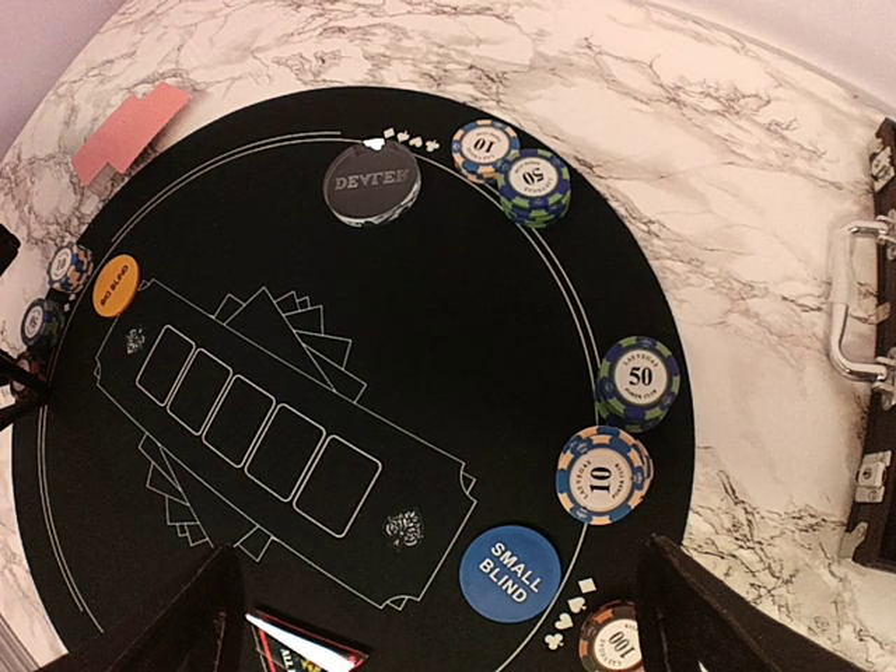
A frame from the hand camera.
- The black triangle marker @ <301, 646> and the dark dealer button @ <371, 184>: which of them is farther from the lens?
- the dark dealer button
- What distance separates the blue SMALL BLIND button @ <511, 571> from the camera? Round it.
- 21 centimetres
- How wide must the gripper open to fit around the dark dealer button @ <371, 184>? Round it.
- 6 centimetres
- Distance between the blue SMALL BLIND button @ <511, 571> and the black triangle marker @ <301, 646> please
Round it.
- 12 centimetres
